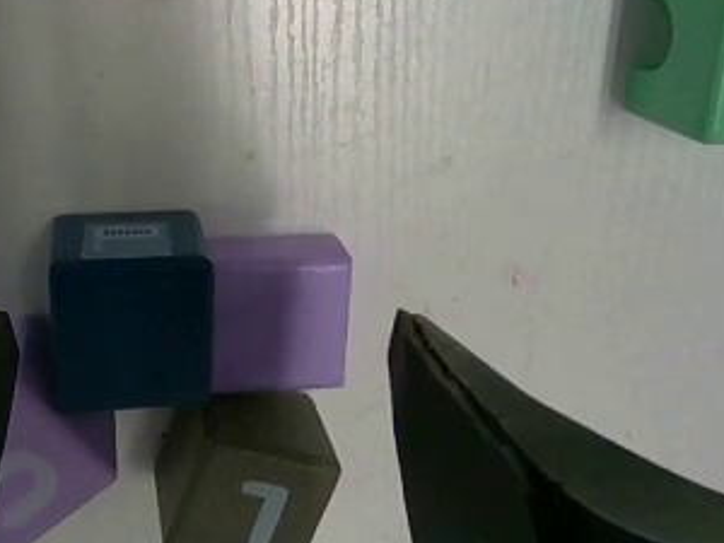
Please report the distance between the lens and point 370,452.
a. 0.073 m b. 0.226 m c. 0.129 m
b.
From where this photo was taken, how far away is point 346,524?
a. 0.233 m b. 0.356 m
a.
So how far is point 346,524 from point 493,76?
a. 0.056 m b. 0.112 m c. 0.028 m d. 0.014 m
b.
Along the viewing direction, how far away is point 133,486?
a. 0.443 m b. 0.922 m c. 0.213 m d. 1.916 m
c.
What's the camera's distance to point 493,76?
a. 0.484 m b. 0.310 m c. 0.755 m d. 0.199 m
d.
